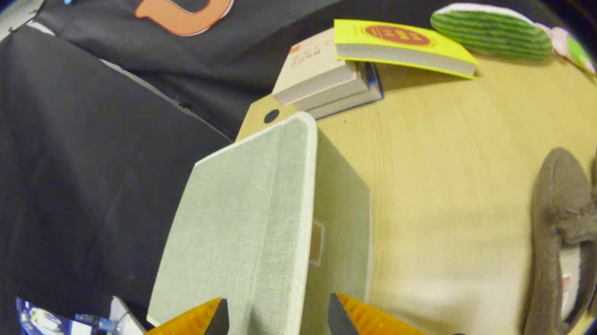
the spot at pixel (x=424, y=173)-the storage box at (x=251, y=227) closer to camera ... the storage box at (x=251, y=227)
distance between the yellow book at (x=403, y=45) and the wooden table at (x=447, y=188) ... 284 millimetres
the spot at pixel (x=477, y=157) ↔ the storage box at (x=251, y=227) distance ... 307 millimetres
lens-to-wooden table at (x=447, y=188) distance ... 277 millimetres
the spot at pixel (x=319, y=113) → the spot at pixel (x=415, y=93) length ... 212 millimetres
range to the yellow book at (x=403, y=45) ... 351 millimetres
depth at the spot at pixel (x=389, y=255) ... 270 millimetres
